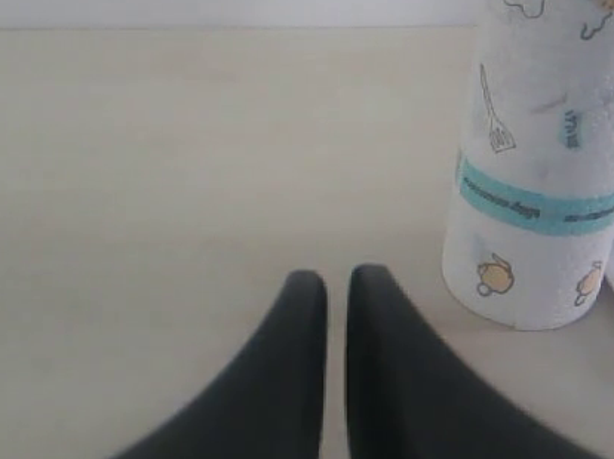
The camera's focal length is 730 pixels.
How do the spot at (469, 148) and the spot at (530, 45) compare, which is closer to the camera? The spot at (530, 45)
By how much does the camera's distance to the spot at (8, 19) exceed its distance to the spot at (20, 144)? 0.149 meters
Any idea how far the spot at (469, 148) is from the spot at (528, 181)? 0.034 meters
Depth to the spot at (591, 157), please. 0.305 meters
